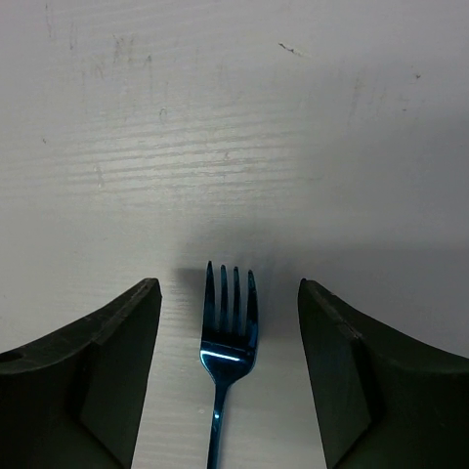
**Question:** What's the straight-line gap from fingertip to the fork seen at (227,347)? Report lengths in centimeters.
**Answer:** 2.9 centimeters

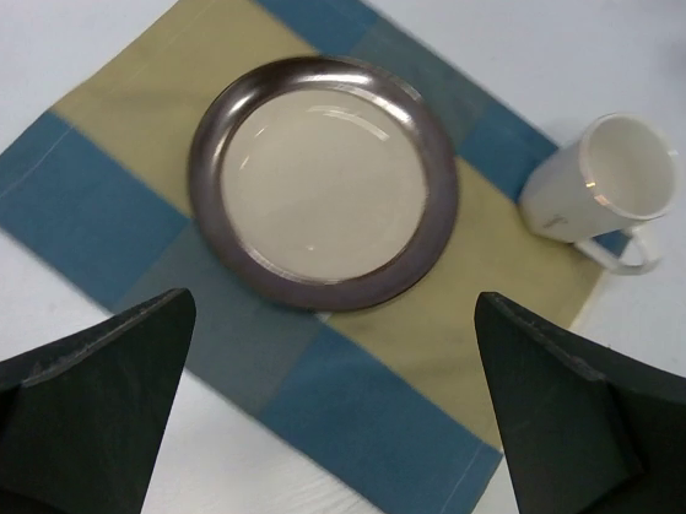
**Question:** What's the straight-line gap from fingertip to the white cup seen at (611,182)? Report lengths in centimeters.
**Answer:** 33.4 centimeters

